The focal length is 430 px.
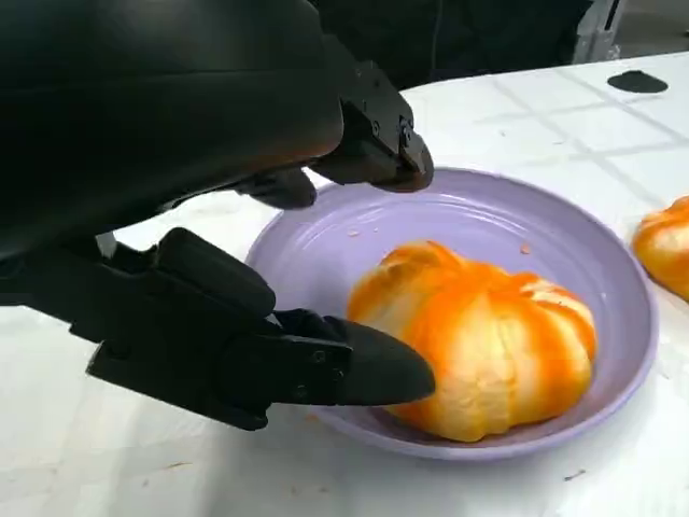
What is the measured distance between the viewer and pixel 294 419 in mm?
186

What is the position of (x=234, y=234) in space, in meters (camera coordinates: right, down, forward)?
(-0.080, -0.018, 0.292)

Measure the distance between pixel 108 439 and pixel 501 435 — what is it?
0.163 m

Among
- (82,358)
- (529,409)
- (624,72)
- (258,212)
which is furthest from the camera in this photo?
(624,72)

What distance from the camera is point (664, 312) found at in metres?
0.220

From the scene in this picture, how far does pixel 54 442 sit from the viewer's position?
0.182 metres

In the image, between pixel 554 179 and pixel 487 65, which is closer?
pixel 554 179

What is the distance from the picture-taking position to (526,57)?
0.811 m

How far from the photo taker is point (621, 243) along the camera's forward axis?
221 mm

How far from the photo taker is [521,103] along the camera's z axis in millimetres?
446

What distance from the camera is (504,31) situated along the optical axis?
777 mm

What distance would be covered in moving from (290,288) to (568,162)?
10.38 inches

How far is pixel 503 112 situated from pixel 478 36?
1.447 feet

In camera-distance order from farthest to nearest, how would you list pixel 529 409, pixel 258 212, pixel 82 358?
pixel 258 212 → pixel 82 358 → pixel 529 409

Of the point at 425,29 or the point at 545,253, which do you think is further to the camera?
the point at 425,29

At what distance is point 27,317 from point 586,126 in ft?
1.541

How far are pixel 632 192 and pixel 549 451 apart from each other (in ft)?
0.755

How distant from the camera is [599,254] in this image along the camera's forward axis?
229 millimetres

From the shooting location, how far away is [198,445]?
178 mm

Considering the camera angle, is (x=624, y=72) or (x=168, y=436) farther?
(x=624, y=72)

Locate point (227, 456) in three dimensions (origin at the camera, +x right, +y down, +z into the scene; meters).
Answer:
(-0.051, 0.081, 0.175)

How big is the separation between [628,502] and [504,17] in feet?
2.716

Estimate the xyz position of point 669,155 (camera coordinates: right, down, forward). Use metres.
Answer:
(0.268, -0.088, 0.352)
